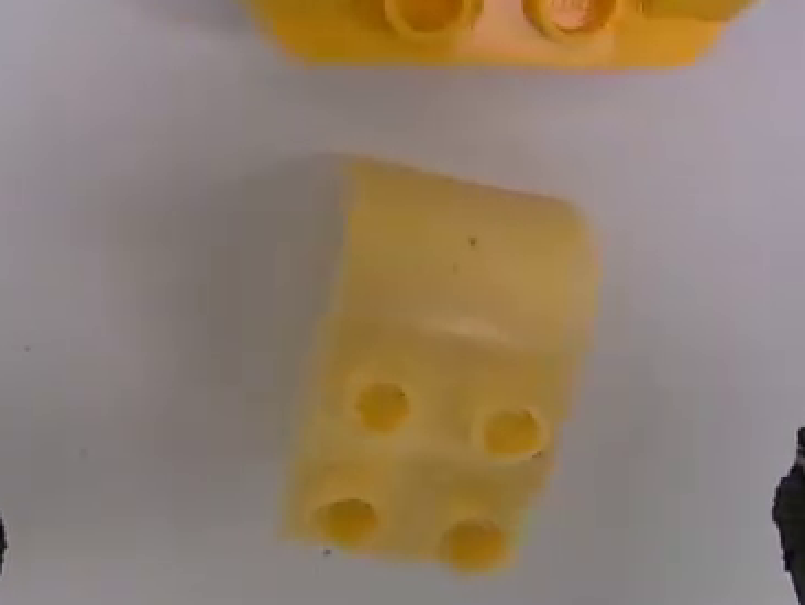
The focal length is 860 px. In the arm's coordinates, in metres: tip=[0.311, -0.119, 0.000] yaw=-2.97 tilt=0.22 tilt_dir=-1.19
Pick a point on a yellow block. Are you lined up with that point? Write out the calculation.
Yellow block: pixel (445, 361)
Going straight down, the gripper lands at: (373, 453)
Gap right in the picture ≈ 0.008 m
Gap up in the picture ≈ 0.012 m
Picture right, in the arm's axes = (cos(yaw), sin(yaw)) = (cos(-2.97), sin(-2.97)) = (-0.985, -0.171)
Picture up, in the arm's axes = (-sin(yaw), cos(yaw)) = (0.171, -0.985)
Move = gap right × picture right + gap up × picture up = 0.008 × (-0.985, -0.171) + 0.012 × (0.171, -0.985) = (-0.006, -0.013) m
Target = tip + move = (0.311, -0.119) + (-0.006, -0.013) = (0.305, -0.132) m
Distance to move = √((-0.006)² + (-0.013)²) = 0.014 m
Lined up (within 0.02 m)? 0.014 < 0.02, so yes
